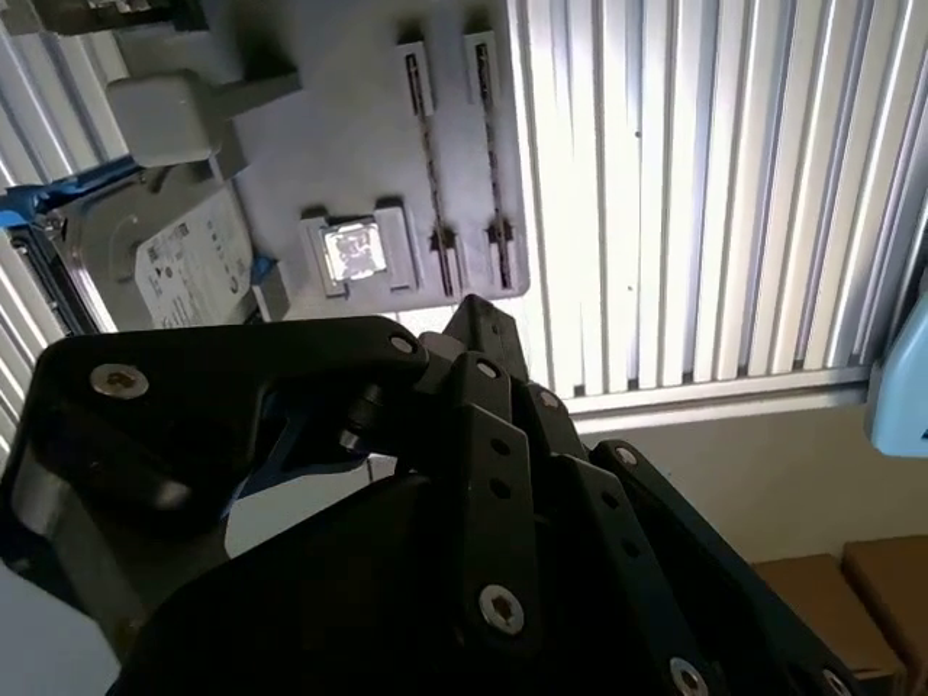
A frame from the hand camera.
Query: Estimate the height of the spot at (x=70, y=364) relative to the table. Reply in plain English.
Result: Measured up from the table, the spot at (x=70, y=364) is at 0.285 metres.
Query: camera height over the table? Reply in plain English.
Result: The camera is 0.346 metres above the table.
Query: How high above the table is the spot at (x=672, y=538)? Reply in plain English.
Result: The spot at (x=672, y=538) is 0.279 metres above the table.
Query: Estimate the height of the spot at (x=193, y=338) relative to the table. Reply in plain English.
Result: The spot at (x=193, y=338) is 0.271 metres above the table.
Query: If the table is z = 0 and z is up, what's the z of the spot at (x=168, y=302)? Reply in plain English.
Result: The spot at (x=168, y=302) is 0.104 metres above the table.
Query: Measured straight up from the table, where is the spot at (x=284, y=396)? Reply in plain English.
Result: The spot at (x=284, y=396) is 0.272 metres above the table.
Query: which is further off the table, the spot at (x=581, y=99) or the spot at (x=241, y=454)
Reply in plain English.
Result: The one that's higher is the spot at (x=241, y=454).
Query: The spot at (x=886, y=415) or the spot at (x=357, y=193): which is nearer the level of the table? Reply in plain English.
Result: Of the spot at (x=886, y=415) and the spot at (x=357, y=193), the spot at (x=357, y=193) is lower.
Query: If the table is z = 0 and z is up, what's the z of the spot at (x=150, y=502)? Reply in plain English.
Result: Measured up from the table, the spot at (x=150, y=502) is at 0.297 metres.
